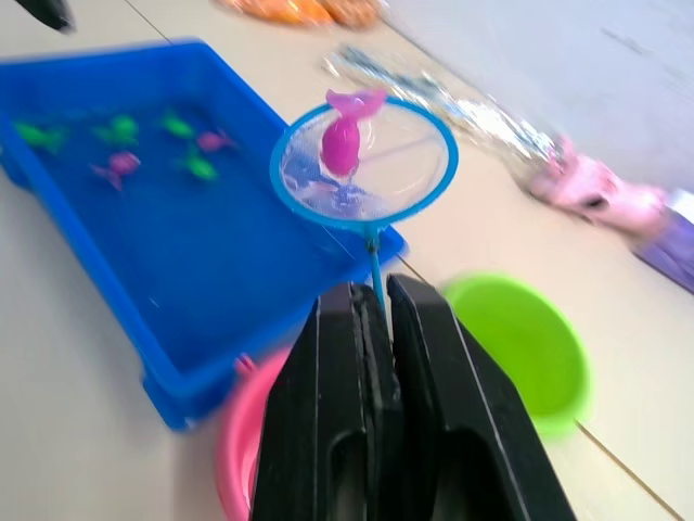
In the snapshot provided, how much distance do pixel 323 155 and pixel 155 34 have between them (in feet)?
1.463

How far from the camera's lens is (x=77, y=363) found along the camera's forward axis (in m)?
0.258

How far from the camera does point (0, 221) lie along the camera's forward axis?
0.297 meters

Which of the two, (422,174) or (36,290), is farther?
(36,290)

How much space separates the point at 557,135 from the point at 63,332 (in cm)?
66.6

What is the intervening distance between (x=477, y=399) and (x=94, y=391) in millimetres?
263

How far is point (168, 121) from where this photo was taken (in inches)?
15.62

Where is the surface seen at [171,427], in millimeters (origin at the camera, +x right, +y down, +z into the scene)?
(-104, 100, 249)

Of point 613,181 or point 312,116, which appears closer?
point 312,116

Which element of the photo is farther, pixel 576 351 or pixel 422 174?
pixel 576 351

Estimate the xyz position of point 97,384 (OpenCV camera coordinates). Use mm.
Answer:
(-151, 77, 254)

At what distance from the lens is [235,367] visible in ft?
0.789

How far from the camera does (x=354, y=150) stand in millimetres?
178

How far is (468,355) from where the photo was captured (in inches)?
2.59

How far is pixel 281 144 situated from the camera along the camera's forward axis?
0.182m

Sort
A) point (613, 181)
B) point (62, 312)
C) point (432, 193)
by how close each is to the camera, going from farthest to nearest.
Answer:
point (613, 181) > point (62, 312) > point (432, 193)

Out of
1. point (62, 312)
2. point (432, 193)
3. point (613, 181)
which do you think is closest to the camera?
point (432, 193)

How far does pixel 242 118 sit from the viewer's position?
15.32 inches

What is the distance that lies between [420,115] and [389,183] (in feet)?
0.112

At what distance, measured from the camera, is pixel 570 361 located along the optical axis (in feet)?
1.018

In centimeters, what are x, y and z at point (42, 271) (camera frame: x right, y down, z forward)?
(-20.8, 1.0, 28.6)

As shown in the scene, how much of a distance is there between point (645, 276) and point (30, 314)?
621 millimetres

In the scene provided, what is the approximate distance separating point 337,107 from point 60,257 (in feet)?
0.776
